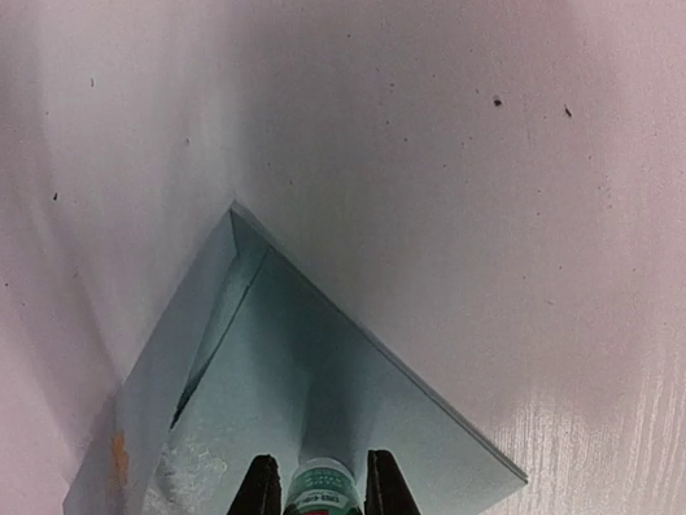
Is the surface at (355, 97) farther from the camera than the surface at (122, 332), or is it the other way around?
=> The surface at (122, 332)
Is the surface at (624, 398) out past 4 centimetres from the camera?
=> Yes
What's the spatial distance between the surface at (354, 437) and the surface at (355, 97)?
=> 9.1 centimetres
